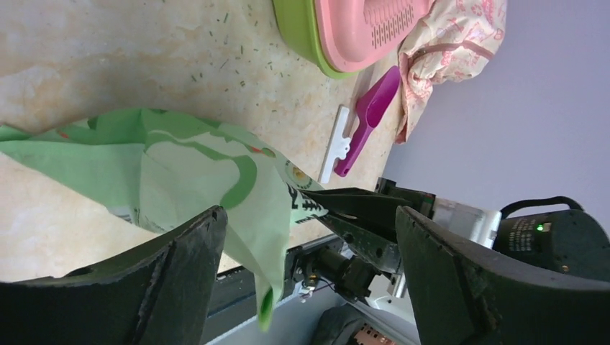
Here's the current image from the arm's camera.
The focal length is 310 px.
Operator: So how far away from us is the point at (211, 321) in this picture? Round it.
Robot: 47 centimeters
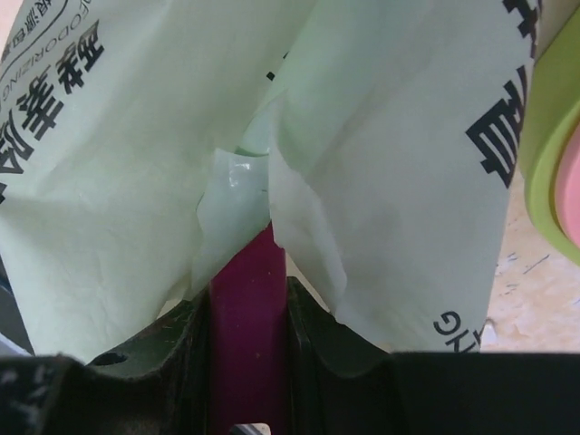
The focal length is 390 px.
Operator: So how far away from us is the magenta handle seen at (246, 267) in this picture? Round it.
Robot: 11 centimeters
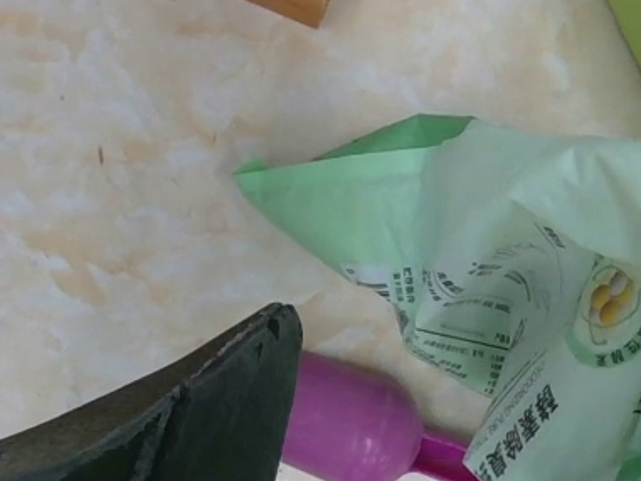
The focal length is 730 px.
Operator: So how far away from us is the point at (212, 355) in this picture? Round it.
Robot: 12 centimeters
